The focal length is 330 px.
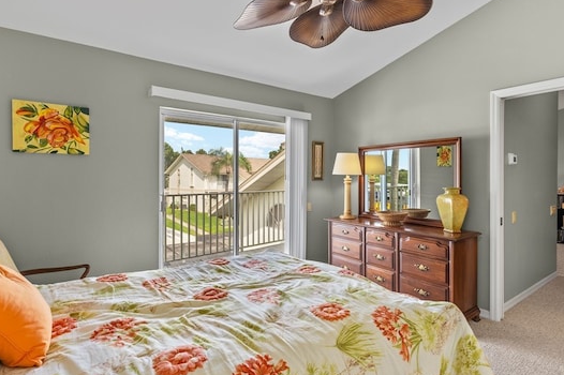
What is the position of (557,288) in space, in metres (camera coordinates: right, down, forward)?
(3.22, 1.18, 3.85)

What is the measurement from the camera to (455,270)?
2835 mm

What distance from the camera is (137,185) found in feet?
9.96

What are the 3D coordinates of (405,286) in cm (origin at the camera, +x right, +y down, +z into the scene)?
(118, 95, 315)

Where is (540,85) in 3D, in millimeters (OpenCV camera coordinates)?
(2139, -848, 2677)

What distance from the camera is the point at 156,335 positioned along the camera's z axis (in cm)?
127

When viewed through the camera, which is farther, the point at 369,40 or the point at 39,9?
the point at 369,40

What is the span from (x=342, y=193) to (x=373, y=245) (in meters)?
1.18

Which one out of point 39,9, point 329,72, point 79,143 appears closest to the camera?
point 39,9

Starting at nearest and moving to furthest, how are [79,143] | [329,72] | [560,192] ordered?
[79,143] < [329,72] < [560,192]

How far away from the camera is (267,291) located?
1.73 metres

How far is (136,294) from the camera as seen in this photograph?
1737 mm

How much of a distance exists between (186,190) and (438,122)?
2781mm

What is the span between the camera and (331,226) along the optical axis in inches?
154

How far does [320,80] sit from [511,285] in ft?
10.1

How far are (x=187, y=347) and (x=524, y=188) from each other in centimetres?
382

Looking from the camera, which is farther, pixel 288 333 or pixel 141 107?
pixel 141 107

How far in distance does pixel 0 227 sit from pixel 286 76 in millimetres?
2993

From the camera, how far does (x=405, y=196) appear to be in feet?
11.8

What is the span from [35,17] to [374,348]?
9.96 ft

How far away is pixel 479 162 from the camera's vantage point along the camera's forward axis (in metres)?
3.11

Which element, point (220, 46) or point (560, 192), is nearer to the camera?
point (220, 46)

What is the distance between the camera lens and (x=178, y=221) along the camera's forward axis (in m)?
4.03
